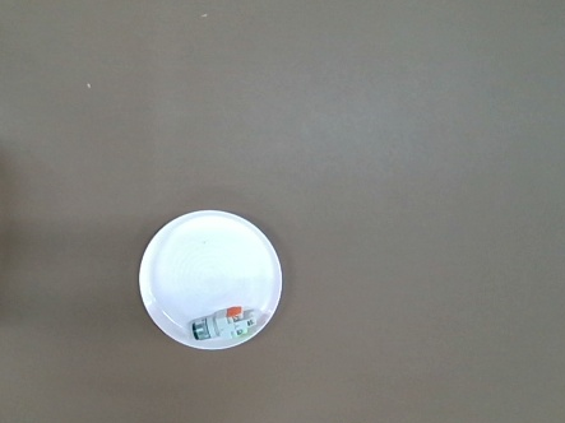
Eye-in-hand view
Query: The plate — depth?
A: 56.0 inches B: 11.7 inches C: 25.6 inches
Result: C: 25.6 inches
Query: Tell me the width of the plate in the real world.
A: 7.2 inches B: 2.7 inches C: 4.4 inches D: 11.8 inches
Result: A: 7.2 inches
